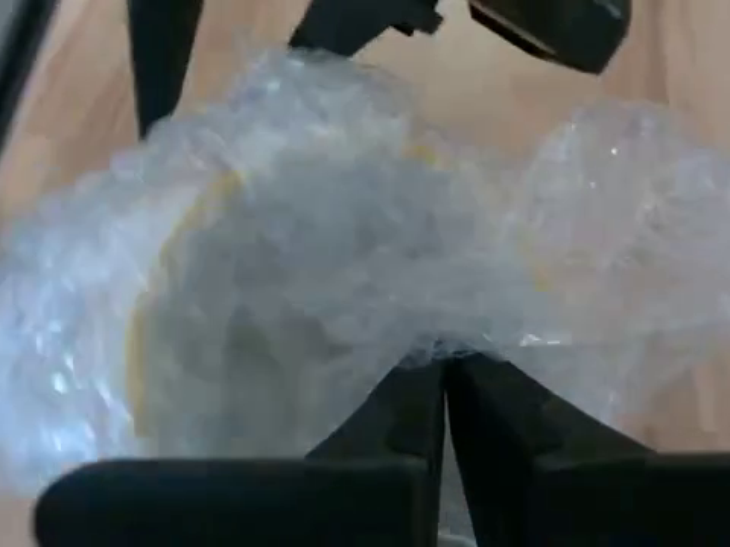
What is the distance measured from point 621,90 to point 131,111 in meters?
0.242

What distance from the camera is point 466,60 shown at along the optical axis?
250 millimetres

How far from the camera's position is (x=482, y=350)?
9.2 centimetres

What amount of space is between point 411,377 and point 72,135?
225 mm

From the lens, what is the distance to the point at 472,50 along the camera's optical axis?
251 mm

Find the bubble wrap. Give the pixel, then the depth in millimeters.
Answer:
(440, 342), 93 millimeters

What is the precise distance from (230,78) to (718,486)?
0.840 feet

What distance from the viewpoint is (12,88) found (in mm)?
244

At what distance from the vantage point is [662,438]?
190mm

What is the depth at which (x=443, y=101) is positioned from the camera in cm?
24.1

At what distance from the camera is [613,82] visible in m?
0.246

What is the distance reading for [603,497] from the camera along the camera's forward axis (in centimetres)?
4.0

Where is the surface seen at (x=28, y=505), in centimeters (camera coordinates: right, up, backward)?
(-12.1, -8.3, -18.5)

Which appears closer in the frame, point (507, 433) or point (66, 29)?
point (507, 433)

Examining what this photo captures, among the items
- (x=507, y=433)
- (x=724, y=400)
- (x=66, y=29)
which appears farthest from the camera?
(x=66, y=29)

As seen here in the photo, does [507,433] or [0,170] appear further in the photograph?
[0,170]

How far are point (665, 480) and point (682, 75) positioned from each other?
28.6cm

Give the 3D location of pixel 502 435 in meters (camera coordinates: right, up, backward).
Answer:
(0.018, -0.022, -0.065)
